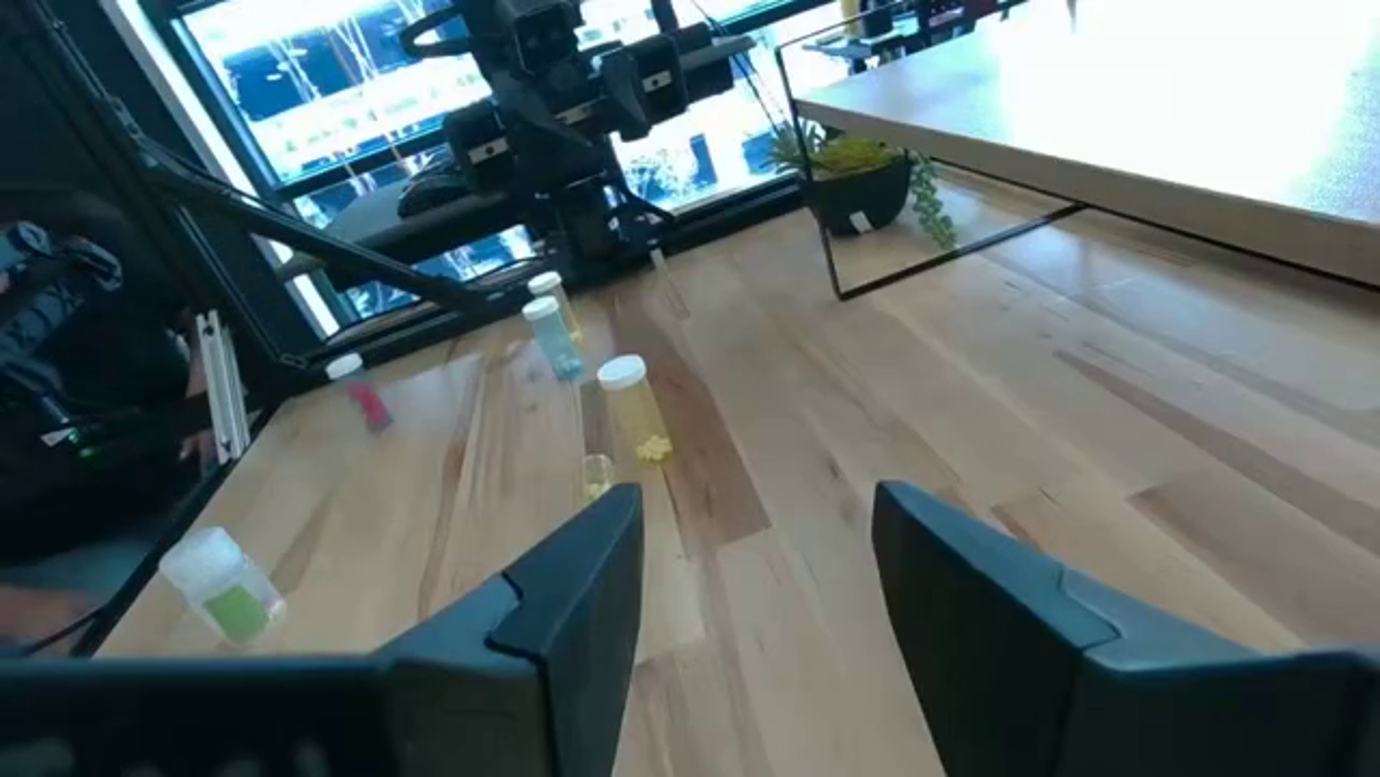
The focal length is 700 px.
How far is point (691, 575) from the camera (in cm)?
32.2
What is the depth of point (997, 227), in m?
0.553
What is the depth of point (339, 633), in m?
0.362
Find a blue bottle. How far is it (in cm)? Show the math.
Location: (544, 309)
Edge pixels: (536, 301), (576, 376)
Span in pixels = √((576 − 536)² + (376 − 301)²) = 85 px
Physical span ≈ 6.5 cm
Depth = focal length × physical span / span in pixels = 700 × 6.5 / 85 = 53.5 cm
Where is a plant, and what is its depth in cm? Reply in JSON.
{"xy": [846, 154], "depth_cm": 61.0}
